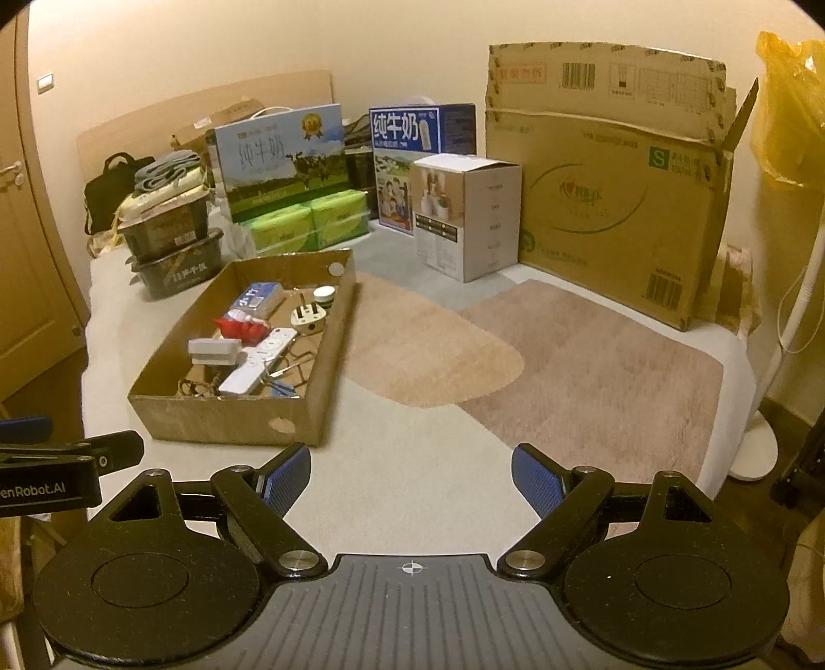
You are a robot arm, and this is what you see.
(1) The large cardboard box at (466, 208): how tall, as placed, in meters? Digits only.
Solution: 0.180
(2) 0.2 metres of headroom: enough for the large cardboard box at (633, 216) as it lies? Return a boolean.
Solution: false
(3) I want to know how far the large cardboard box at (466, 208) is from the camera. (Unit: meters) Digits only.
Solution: 0.532
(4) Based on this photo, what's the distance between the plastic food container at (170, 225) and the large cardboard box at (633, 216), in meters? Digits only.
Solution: 0.784
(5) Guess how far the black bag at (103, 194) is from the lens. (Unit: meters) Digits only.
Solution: 1.099
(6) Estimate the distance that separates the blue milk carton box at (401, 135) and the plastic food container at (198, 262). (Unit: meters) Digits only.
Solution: 0.469
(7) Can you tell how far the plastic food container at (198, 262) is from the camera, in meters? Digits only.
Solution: 0.665
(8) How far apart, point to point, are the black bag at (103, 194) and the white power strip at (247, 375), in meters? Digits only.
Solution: 1.451
